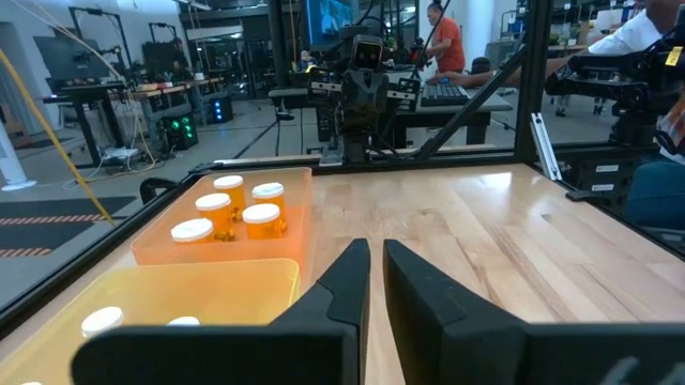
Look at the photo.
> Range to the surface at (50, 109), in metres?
4.01 meters
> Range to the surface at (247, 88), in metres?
5.07 meters
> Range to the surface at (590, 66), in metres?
0.84 meters
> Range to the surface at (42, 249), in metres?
2.28 meters
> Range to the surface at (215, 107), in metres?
5.22 meters
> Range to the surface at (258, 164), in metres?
0.80 meters
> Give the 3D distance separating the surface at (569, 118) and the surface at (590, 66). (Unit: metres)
4.50 meters
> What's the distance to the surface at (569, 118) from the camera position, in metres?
4.57 meters
